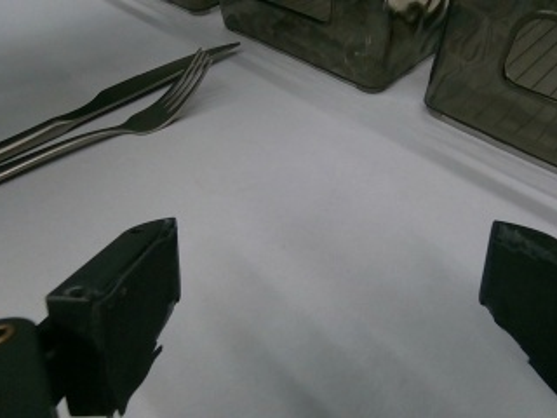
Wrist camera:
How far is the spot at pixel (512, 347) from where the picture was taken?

That's 0.121 m.

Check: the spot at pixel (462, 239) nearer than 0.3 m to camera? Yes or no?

yes

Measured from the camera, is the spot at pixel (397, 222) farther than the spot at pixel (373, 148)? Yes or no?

no

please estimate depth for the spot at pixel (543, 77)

Somewhere near 0.217 m.

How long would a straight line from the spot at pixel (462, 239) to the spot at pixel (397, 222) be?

It comes to 0.026 m.

